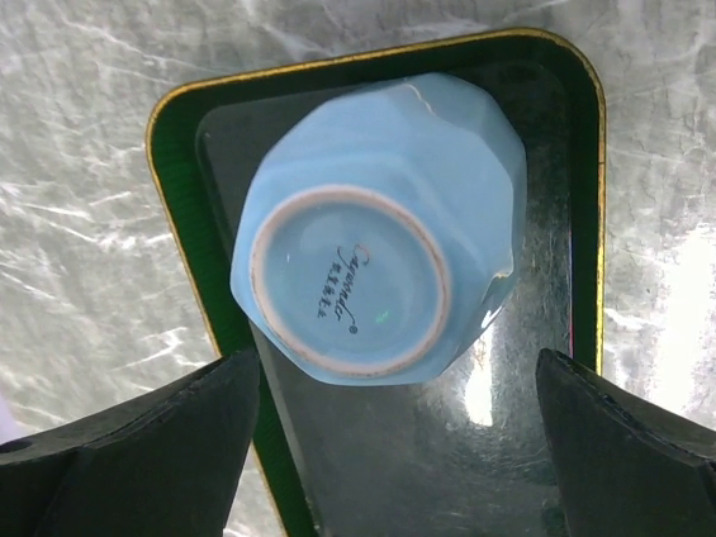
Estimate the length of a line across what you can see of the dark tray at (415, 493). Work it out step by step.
Real size ≈ 18.4 cm
Opposite edges: (207, 318), (600, 318)
Size in the image = 600 - 207 = 393 px
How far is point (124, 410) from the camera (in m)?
0.096
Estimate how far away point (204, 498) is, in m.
0.110
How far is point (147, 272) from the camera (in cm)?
26.3
